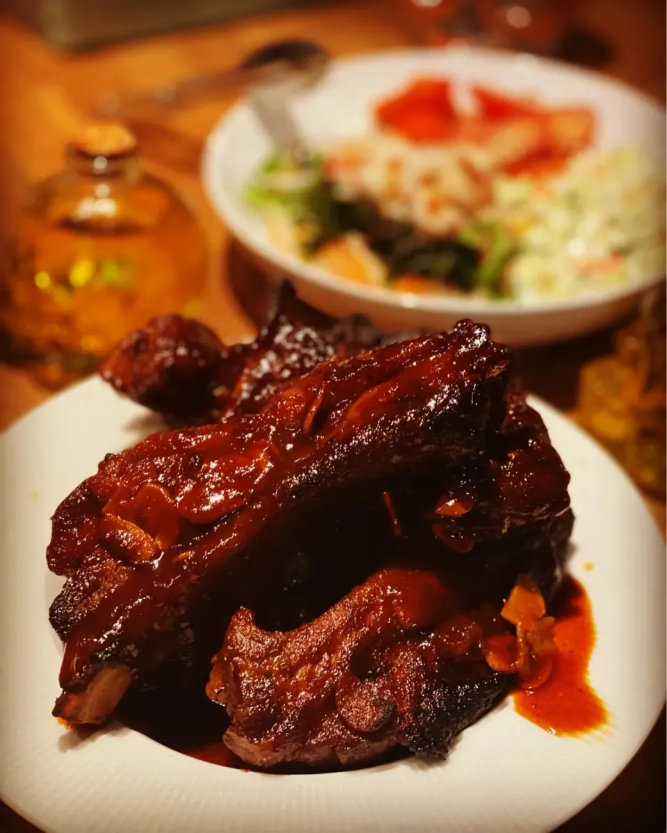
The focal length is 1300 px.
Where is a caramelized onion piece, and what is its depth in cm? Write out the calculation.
Pixel: (126, 540)
Edge pixels: (100, 523), (153, 556)
Apparent size = sqrt((153 - 100)^2 + (556 - 523)^2) = 62 px
Actual size: about 1.7 cm
Depth = focal length * actual size / apparent size = 1300 * 1.7 / 62 = 35.6 cm
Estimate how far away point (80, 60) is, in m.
0.723
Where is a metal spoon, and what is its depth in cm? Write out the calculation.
Pixel: (229, 80)
Edge pixels: (96, 111), (327, 55)
Apparent size = sqrt((327 - 96)^2 + (111 - 55)^2) = 238 px
Actual size: about 12.0 cm
Depth = focal length * actual size / apparent size = 1300 * 12.0 / 238 = 65.5 cm
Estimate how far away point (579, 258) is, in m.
0.552
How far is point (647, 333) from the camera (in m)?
0.471
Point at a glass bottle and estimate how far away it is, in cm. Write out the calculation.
Pixel: (631, 397)
Edge pixels: (634, 479), (648, 294)
Apparent size = sqrt((648 - 634)^2 + (479 - 294)^2) = 186 px
Actual size: about 6.7 cm
Depth = focal length * actual size / apparent size = 1300 * 6.7 / 186 = 46.8 cm
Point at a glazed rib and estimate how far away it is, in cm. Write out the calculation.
Pixel: (251, 495)
Edge pixels: (54, 622), (497, 344)
Apparent size = sqrt((497 - 54)^2 + (622 - 344)^2) = 523 px
Actual size: about 14.2 cm
Depth = focal length * actual size / apparent size = 1300 * 14.2 / 523 = 35.3 cm
